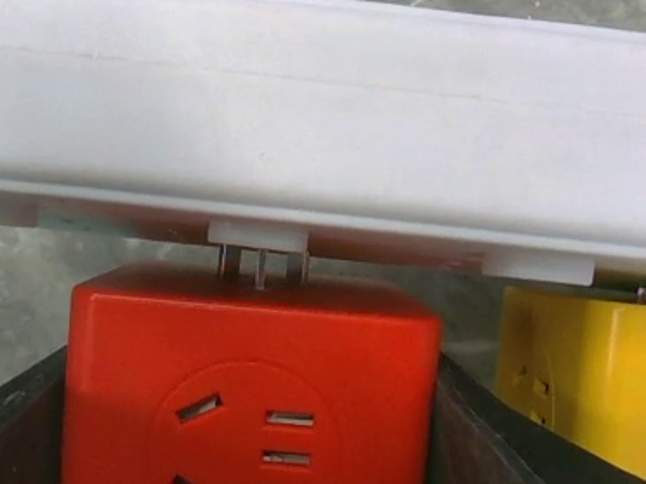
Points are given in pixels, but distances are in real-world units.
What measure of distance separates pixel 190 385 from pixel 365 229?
0.121 feet

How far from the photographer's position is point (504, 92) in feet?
0.321

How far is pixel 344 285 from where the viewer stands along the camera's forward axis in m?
0.142

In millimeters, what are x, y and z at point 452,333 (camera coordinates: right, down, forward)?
(36, 26, 214)

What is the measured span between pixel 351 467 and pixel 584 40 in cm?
6.8

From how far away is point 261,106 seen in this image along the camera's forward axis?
9.6cm

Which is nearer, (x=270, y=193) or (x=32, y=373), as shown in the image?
(x=270, y=193)

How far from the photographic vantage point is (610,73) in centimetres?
9.9

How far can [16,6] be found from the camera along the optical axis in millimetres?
94

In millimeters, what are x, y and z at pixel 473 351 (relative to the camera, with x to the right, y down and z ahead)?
(41, 31, 212)

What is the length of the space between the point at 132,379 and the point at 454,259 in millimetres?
52

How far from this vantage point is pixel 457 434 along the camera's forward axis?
0.107 metres

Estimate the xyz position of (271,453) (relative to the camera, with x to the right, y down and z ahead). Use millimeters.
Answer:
(-8, 32, 113)

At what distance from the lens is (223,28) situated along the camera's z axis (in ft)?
0.314

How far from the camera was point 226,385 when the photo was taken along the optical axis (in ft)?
0.367

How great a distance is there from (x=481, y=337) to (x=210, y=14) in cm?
14.1

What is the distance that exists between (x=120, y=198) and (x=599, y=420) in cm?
8.2

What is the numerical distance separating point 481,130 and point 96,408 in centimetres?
6.9

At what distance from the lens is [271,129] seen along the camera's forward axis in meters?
0.096

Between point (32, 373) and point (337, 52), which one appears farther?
point (32, 373)

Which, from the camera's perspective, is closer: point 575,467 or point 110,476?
point 575,467
